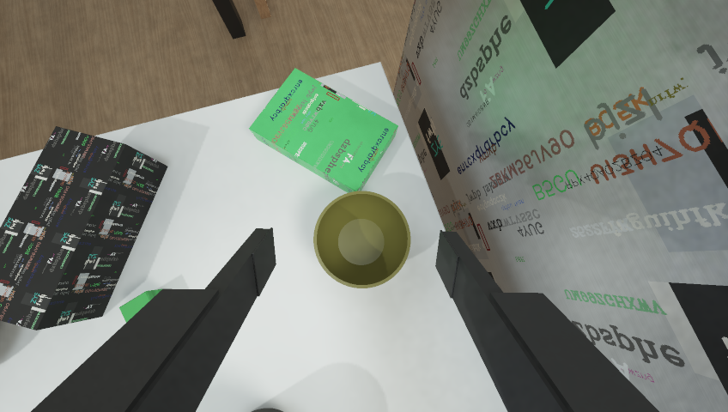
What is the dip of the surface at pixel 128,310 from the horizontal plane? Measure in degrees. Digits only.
0
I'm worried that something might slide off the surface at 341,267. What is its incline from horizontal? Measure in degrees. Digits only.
61
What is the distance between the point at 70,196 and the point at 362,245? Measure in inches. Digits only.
11.7
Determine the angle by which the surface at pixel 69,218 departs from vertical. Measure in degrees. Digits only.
90
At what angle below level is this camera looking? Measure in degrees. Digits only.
78
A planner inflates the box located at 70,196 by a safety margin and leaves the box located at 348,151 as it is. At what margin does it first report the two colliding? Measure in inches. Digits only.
4.5
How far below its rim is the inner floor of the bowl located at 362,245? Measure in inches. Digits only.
1.8
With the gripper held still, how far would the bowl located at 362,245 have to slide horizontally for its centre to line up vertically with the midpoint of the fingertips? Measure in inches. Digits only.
0.8
